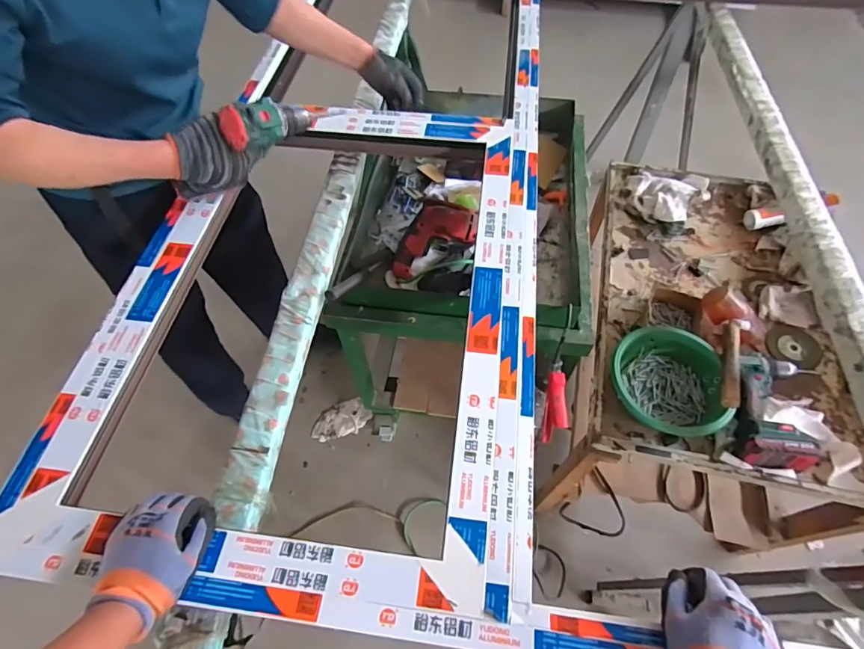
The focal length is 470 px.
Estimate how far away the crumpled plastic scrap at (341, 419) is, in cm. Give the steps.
Opposite edges: (310, 433), (372, 414)
Actual size ~ 21.2 cm
Size in the image = sqrt((372 - 310)**2 + (433 - 414)**2) = 65 px
Distance = focal length * actual size / size in the image = 470 * 21.2 / 65 = 153.3 cm
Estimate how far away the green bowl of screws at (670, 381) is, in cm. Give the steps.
Opposite edges: (611, 381), (721, 381)
Actual size ~ 21.4 cm
Size in the image = 721 - 611 = 110 px
Distance = focal length * actual size / size in the image = 470 * 21.4 / 110 = 91.4 cm
